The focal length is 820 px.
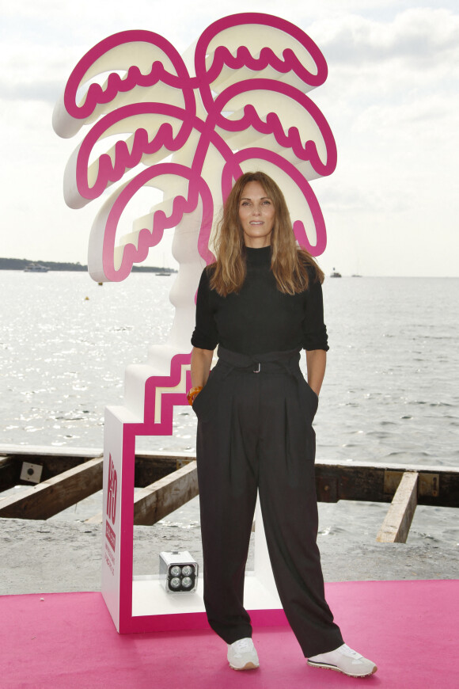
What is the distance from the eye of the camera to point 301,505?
2941mm

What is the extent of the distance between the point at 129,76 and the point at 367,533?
624 centimetres

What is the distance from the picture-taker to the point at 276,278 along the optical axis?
9.75ft

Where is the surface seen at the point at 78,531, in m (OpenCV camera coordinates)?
(-0.91, 1.13, 4.95)

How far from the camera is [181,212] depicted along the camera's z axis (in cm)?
349

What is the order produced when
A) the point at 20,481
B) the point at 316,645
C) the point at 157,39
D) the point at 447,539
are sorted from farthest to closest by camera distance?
the point at 447,539, the point at 20,481, the point at 157,39, the point at 316,645

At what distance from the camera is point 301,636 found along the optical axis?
9.57 ft

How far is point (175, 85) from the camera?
3.44 metres

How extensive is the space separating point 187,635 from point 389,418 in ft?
44.2

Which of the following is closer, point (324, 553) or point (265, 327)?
point (265, 327)

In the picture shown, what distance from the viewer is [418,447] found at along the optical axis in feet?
44.4

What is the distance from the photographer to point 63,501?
591cm

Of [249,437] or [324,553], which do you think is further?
[324,553]

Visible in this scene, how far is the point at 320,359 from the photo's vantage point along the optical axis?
3.01 m

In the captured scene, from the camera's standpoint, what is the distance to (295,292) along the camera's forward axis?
9.73 ft

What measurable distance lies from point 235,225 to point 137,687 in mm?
1646

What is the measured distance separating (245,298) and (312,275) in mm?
274

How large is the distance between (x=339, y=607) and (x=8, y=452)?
4008 millimetres

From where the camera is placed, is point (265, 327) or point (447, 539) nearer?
point (265, 327)

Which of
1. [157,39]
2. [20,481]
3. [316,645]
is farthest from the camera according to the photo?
[20,481]

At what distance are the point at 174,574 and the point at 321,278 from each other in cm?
144

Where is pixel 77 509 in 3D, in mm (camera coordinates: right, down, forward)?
(-1722, 1865, 9297)

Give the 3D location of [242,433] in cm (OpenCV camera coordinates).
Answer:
(5, 32, 295)
